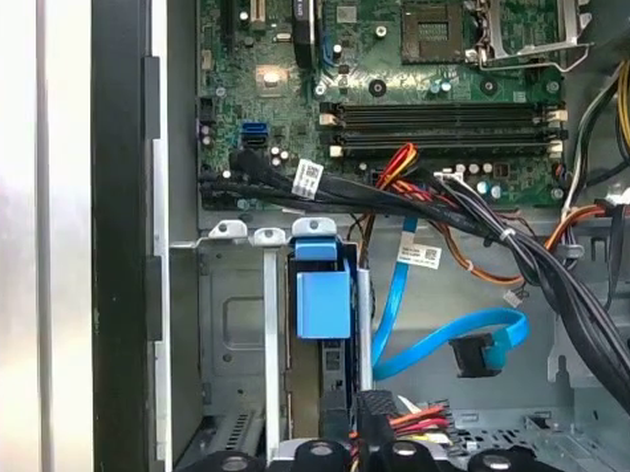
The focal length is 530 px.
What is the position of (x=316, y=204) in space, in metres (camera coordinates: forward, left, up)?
(0.288, -0.001, 0.017)

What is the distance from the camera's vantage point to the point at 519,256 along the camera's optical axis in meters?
0.283

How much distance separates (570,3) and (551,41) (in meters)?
0.028

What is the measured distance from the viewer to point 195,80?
1.149 ft

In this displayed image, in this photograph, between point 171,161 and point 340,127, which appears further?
point 340,127

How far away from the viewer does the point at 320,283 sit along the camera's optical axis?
21.1 centimetres

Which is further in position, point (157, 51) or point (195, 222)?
point (195, 222)

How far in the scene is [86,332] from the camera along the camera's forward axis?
374 mm

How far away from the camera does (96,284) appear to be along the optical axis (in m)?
0.194

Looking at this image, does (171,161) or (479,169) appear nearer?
(171,161)

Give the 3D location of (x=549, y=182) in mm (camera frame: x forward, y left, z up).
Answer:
(351, -158, 36)

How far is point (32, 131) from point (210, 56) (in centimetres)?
14.2

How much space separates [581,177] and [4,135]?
15.79 inches

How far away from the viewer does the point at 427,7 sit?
1.144 feet

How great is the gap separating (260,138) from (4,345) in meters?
0.233

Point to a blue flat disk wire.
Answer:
(455, 348)

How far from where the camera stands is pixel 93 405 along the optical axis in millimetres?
195

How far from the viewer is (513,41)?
0.350m
